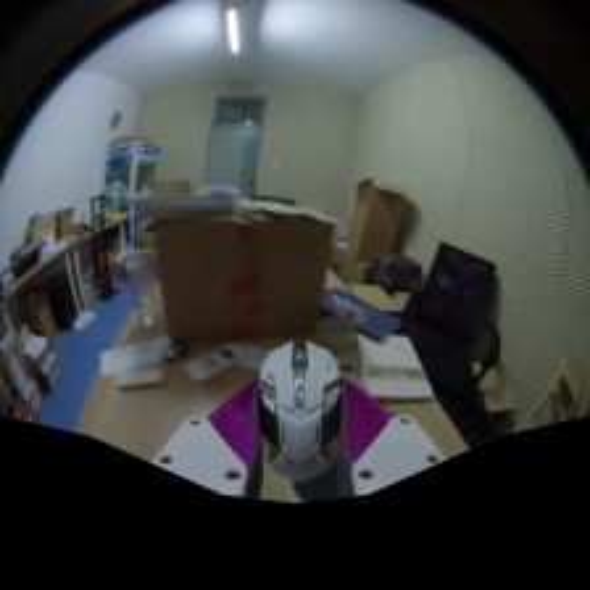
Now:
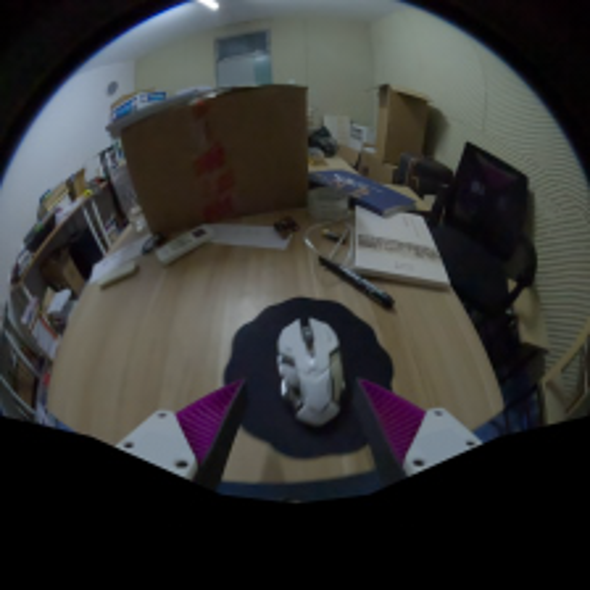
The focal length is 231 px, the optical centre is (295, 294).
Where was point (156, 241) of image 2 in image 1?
[179, 351]
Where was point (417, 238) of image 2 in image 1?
[407, 361]
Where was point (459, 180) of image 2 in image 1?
[431, 280]
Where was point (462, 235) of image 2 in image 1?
[430, 331]
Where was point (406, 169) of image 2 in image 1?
[379, 269]
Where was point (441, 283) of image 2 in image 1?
[427, 396]
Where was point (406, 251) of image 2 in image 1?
[402, 375]
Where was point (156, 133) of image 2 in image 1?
[195, 241]
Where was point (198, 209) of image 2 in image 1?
[223, 327]
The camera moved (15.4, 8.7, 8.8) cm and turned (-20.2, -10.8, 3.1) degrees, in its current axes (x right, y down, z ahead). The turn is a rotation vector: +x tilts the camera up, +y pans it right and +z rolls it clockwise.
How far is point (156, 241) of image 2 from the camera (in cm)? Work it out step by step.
Same point in image 1: (179, 351)
Lens distortion: too large to triangulate
Depth ≈ 46.5 cm
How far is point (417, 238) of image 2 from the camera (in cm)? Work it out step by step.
Same point in image 1: (407, 361)
Lens distortion: too large to triangulate
Depth ≈ 41.8 cm
